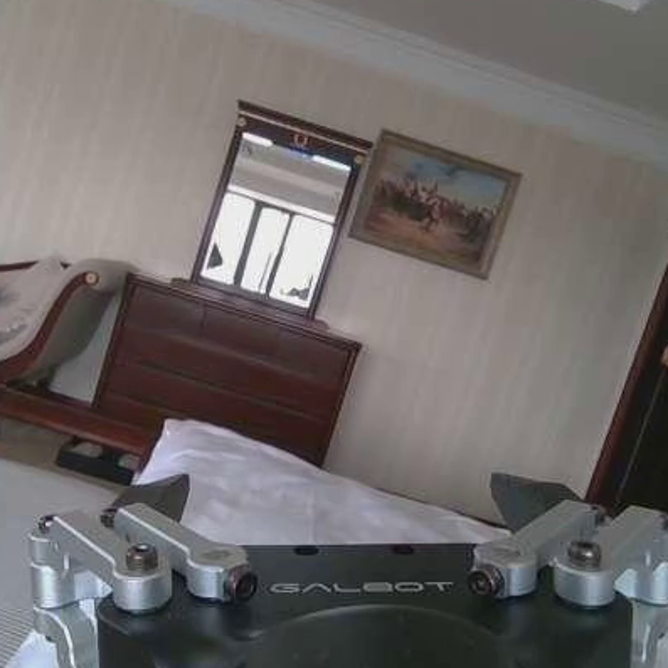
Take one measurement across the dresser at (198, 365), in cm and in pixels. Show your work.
Physical size ≈ 113.5 cm
Opposite edges: (111, 338), (339, 409)
Size in the image = √((339 − 111)² + (409 − 338)²) = 239 px
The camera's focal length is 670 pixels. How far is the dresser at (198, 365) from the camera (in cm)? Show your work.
Depth = focal length × physical size / size in the image = 670 × 113.5 / 239 = 318.2 cm
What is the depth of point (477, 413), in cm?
371.3
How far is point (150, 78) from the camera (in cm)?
348.5
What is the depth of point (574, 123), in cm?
359.6
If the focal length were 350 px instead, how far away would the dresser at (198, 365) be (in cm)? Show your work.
Depth = focal length × physical size / size in the image = 350 × 113.5 / 239 = 166.2 cm
